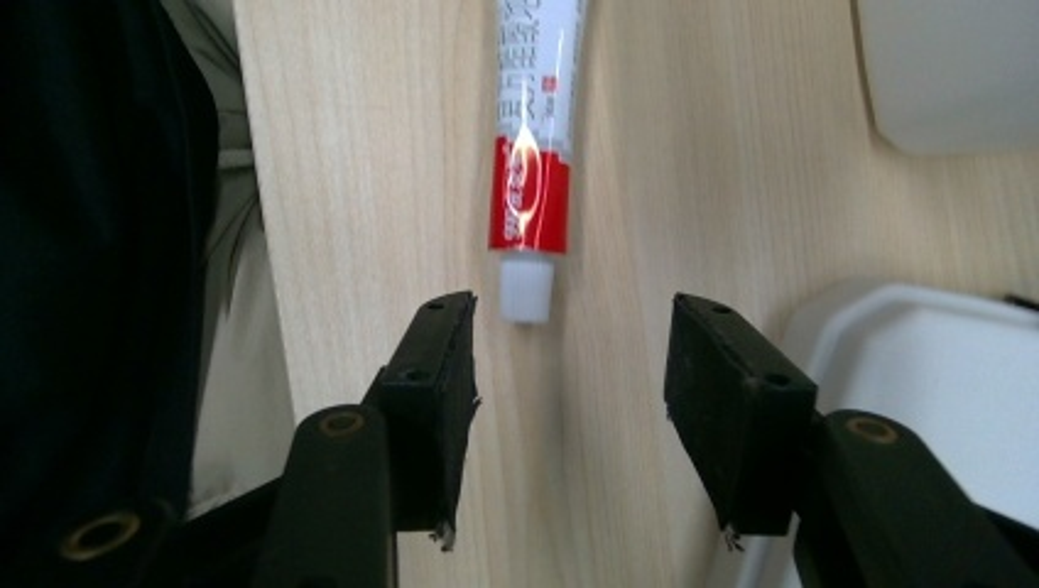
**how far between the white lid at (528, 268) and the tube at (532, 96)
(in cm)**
4.3

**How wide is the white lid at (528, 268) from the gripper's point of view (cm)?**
1.3

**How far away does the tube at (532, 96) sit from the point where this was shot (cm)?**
13.5

